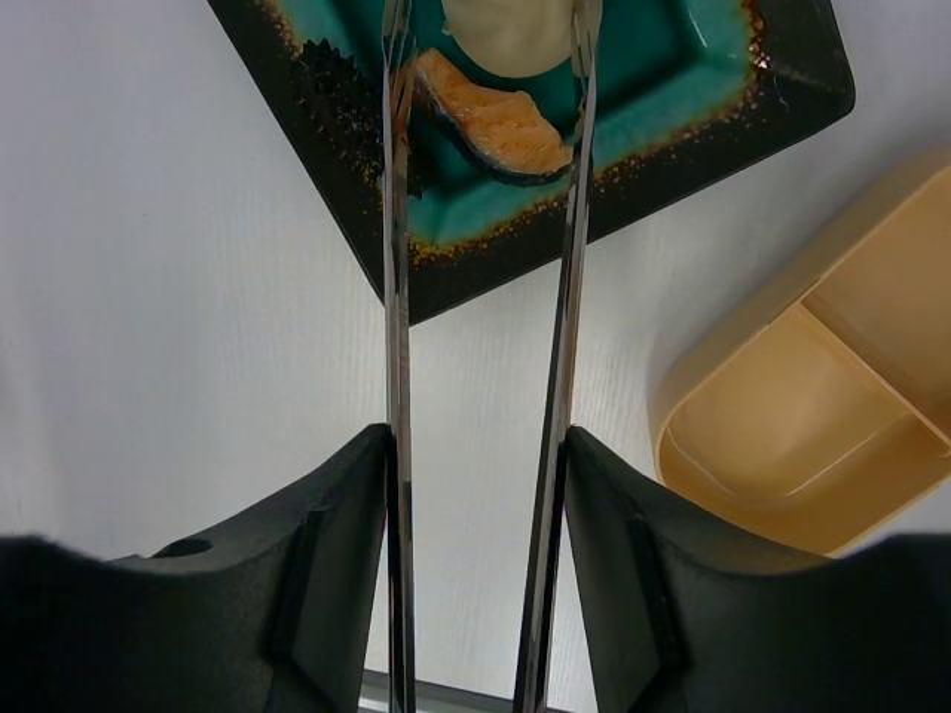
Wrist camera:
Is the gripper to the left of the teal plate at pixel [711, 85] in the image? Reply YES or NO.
YES

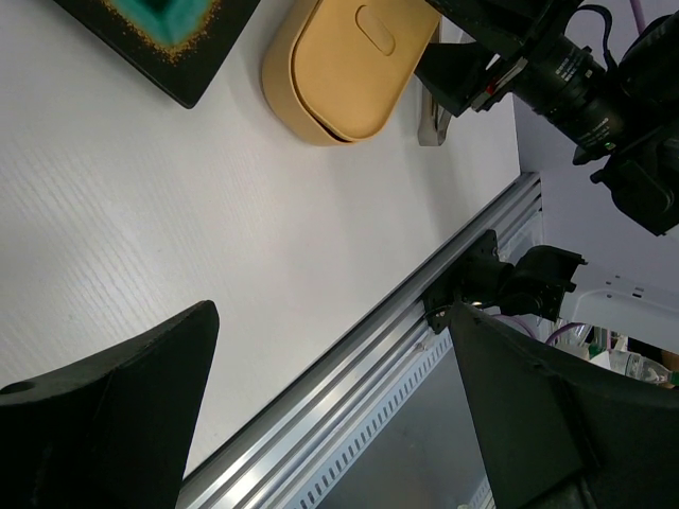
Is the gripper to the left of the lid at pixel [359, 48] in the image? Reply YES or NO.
YES

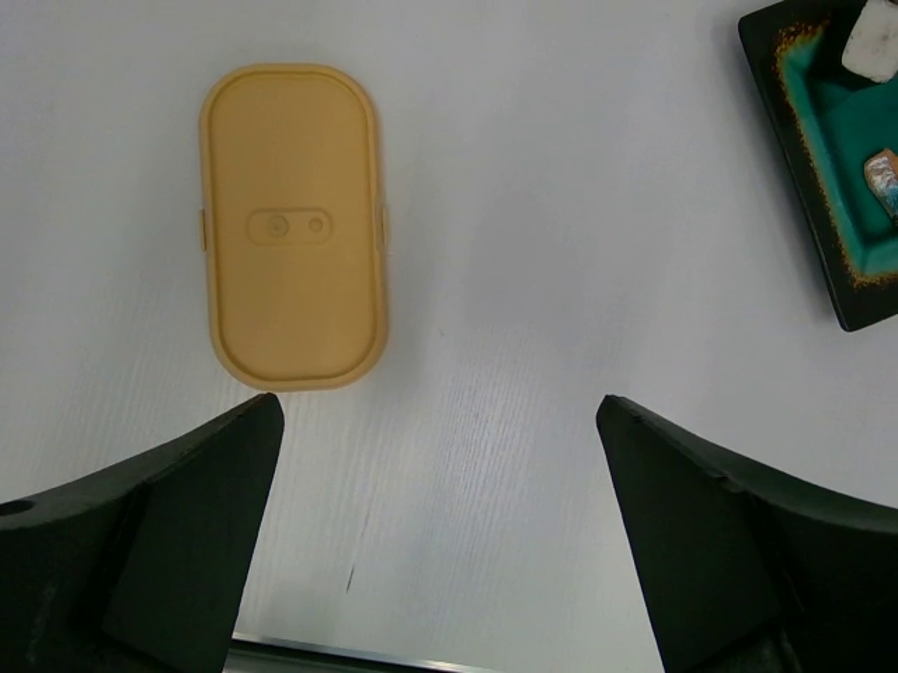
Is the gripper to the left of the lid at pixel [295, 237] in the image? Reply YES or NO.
NO

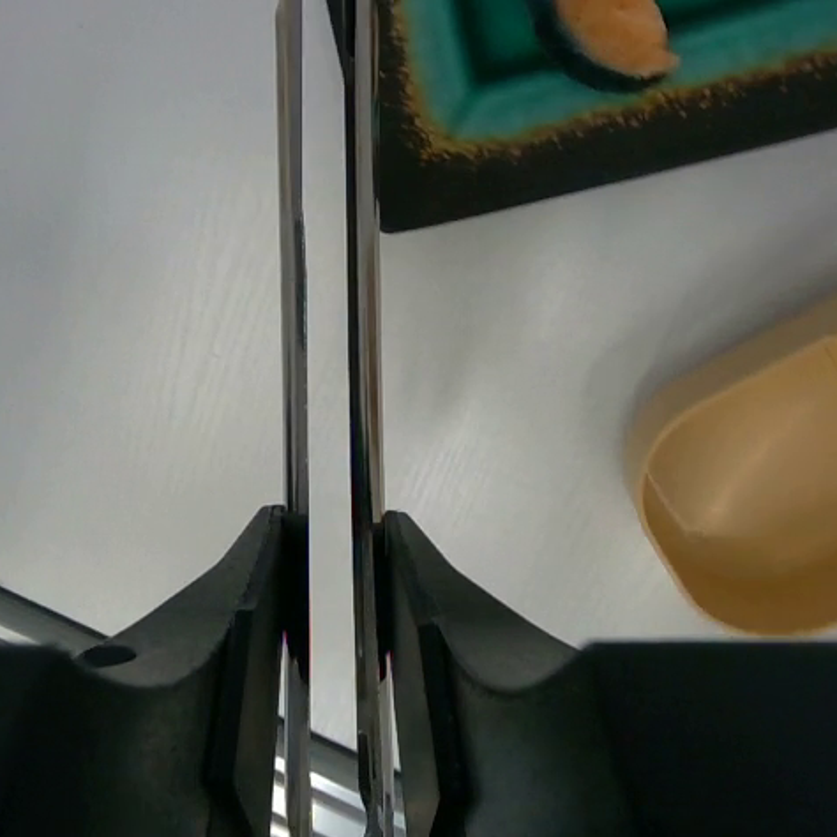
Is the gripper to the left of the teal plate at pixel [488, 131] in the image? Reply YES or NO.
YES

